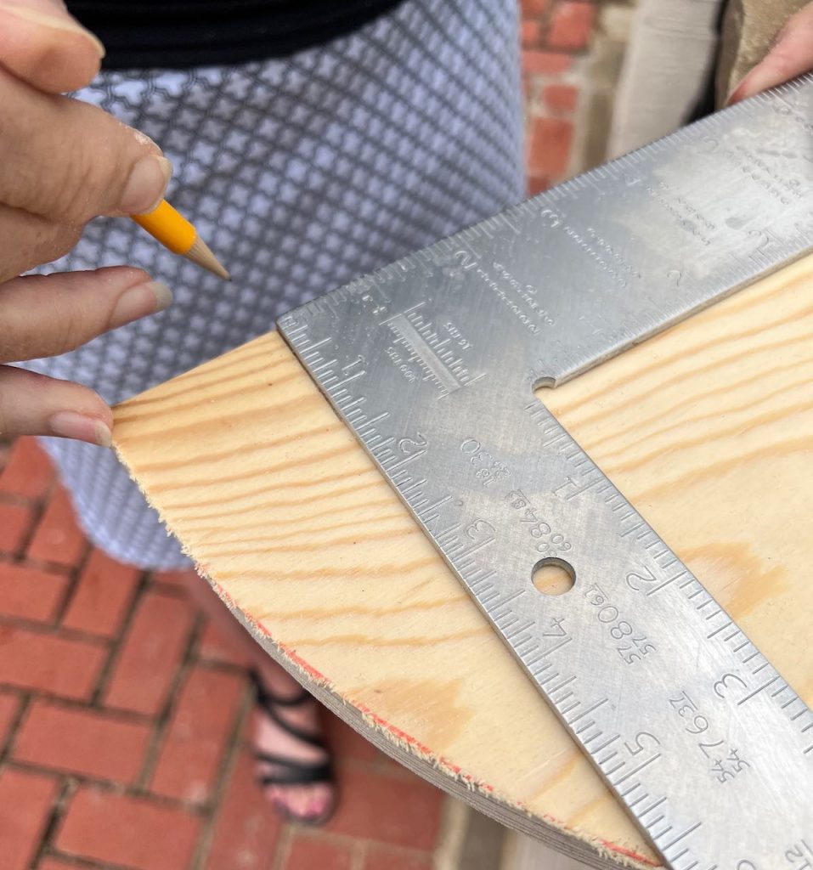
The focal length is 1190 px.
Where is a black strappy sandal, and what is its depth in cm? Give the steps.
Location: (287, 764)
Edges: (256, 672), (315, 823)
Span in pixels = √((315 - 256)² + (823 - 672)²) = 162 px
True span ≈ 22.0 cm
Distance from the camera = focal length · true span / span in pixels = 1190 · 22.0 / 162 = 161.6 cm
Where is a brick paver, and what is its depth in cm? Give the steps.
Location: (81, 741)
Edges: (16, 732), (145, 750)
Span in pixels = √((145 - 16)² + (750 - 732)²) = 130 px
True span ≈ 17.9 cm
Distance from the camera = focal length · true span / span in pixels = 1190 · 17.9 / 130 = 163.9 cm
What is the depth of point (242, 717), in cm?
167.2
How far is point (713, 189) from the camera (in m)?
1.095
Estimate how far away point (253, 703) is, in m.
1.683
